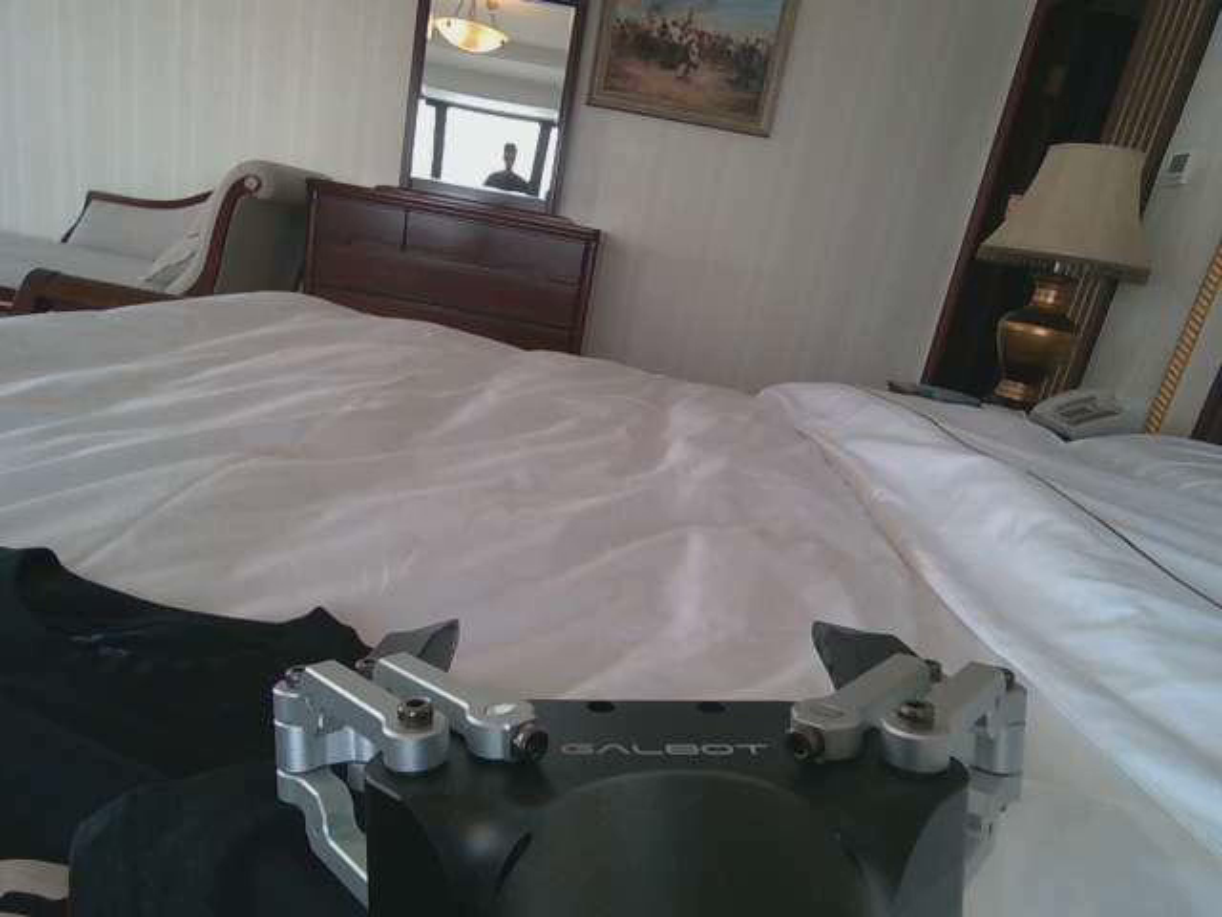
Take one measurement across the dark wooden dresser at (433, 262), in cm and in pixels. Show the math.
True size ≈ 113.2 cm
Edge pixels: (309, 240), (591, 291)
Size in the image = √((591 − 309)² + (291 − 240)²) = 287 px
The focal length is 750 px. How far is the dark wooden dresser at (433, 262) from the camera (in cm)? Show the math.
Depth = focal length × true size / size in the image = 750 × 113.2 / 287 = 295.8 cm
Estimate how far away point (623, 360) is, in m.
3.49
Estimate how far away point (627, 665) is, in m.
0.48
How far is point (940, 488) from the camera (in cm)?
87.0
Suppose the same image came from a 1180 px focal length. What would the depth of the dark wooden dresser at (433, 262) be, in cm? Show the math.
Depth = focal length × true size / size in the image = 1180 × 113.2 / 287 = 465.4 cm
